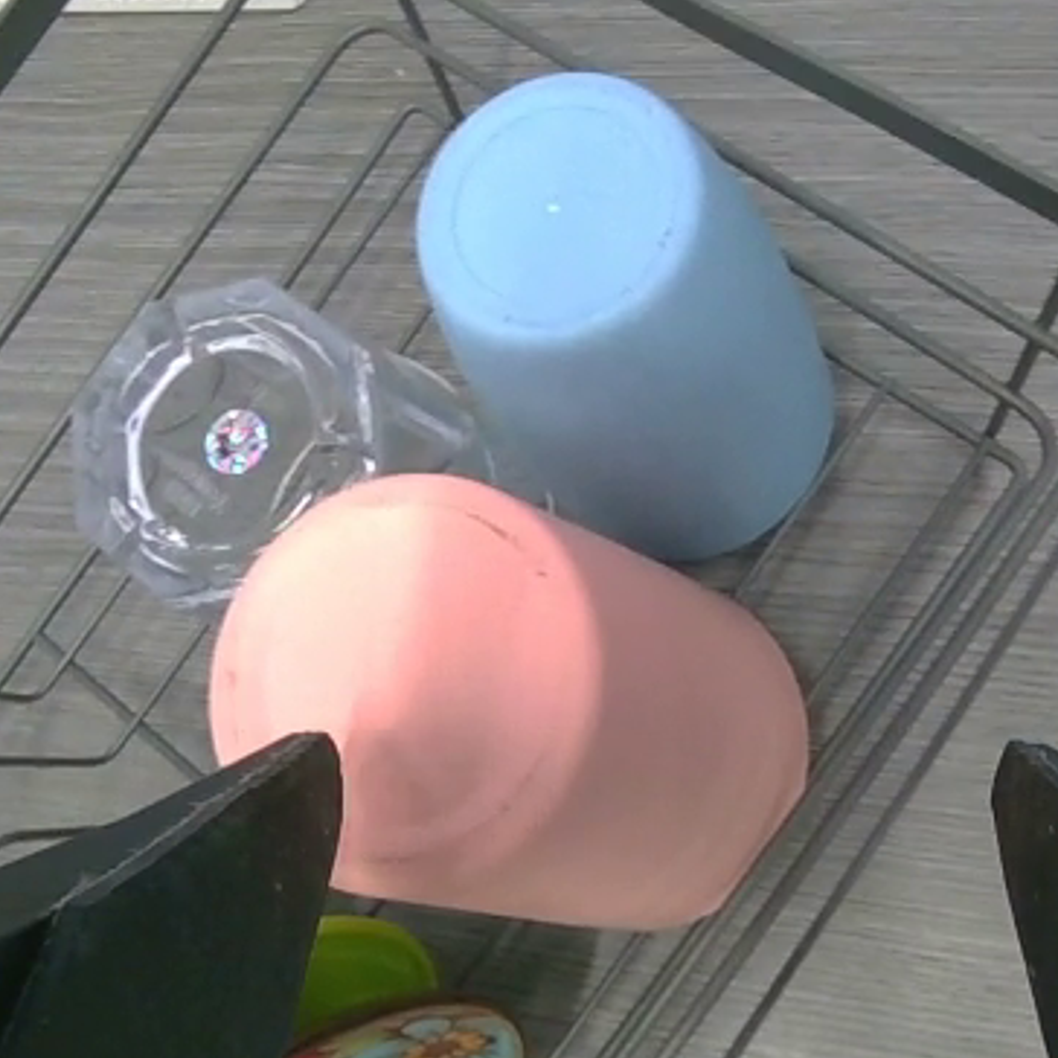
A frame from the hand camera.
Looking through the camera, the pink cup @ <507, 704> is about fifteen centimetres away.
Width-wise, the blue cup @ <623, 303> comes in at seven centimetres.
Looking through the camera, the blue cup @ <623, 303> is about nineteen centimetres away.
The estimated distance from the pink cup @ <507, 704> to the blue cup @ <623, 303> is seven centimetres.
